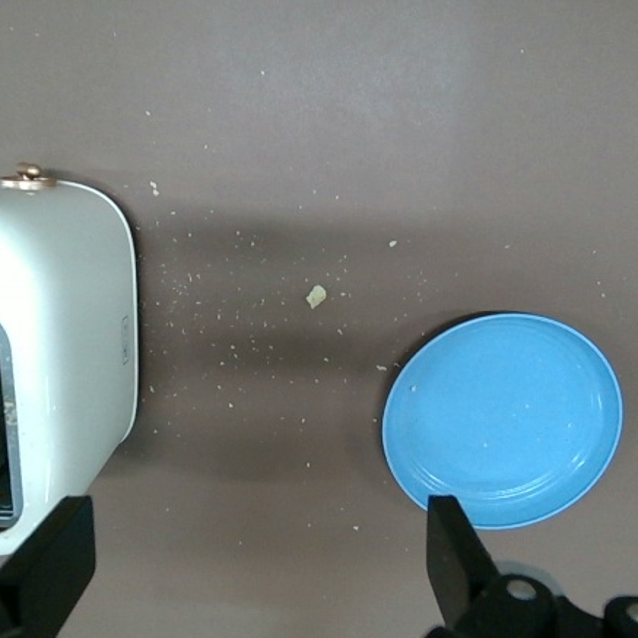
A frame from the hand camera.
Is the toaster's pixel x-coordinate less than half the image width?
Yes.
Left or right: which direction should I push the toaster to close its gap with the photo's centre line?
Right.
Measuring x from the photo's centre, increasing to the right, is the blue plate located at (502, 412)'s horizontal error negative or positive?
Positive.
